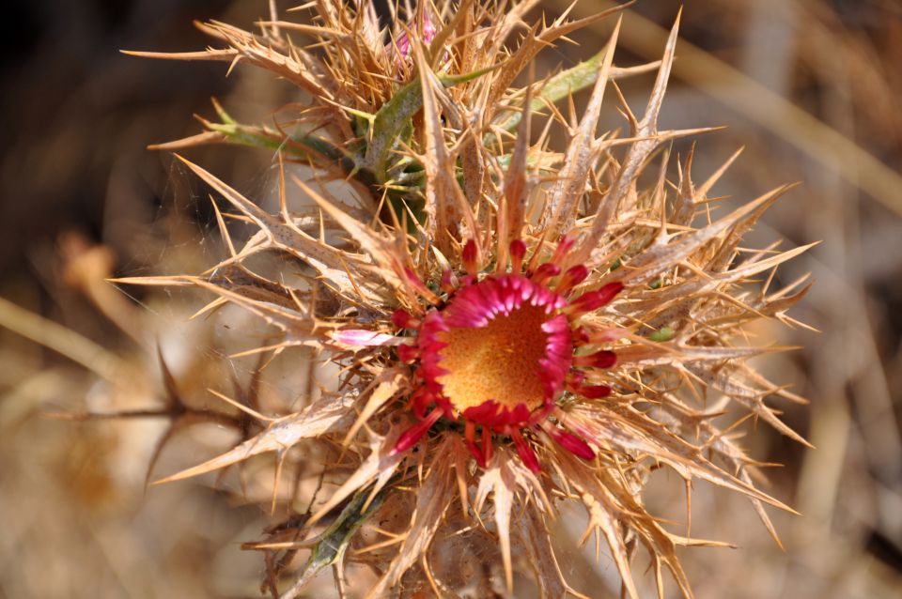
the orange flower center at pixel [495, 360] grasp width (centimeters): 1.2
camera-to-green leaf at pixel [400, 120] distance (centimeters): 10.3
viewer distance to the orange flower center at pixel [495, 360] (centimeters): 10.4
